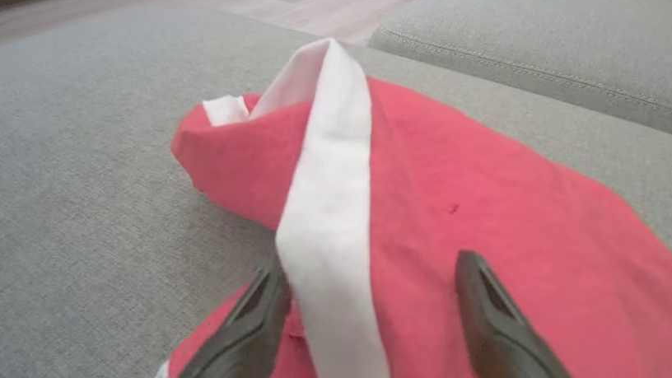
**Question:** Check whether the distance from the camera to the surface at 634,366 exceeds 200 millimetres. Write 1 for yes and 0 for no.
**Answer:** 0

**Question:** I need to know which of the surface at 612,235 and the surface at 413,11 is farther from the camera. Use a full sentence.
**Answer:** Of the surface at 612,235 and the surface at 413,11, the more distant from the viewpoint is the surface at 413,11.

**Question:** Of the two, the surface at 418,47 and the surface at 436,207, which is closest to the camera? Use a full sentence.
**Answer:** In the depth comparison of the surface at 418,47 and the surface at 436,207, the closer one is the surface at 436,207.

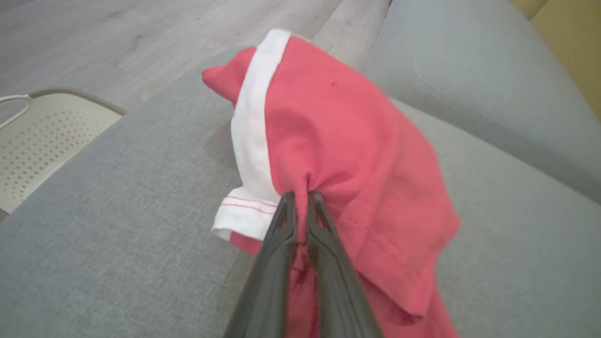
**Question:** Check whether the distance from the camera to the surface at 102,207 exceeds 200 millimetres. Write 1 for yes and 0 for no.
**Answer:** 0

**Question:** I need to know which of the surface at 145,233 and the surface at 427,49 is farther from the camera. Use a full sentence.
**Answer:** Of the surface at 145,233 and the surface at 427,49, the more distant from the viewpoint is the surface at 427,49.

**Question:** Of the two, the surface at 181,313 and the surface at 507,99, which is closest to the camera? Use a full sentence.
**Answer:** In the depth comparison of the surface at 181,313 and the surface at 507,99, the closer one is the surface at 181,313.

